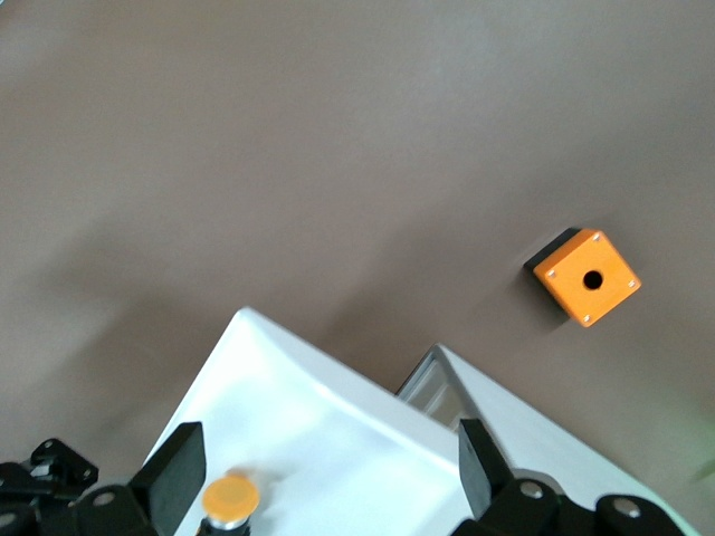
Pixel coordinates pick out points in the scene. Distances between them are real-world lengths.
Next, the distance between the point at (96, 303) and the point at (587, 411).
About 623 mm.
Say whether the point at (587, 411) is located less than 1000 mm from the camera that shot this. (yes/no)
Yes.
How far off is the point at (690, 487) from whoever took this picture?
About 560 mm.
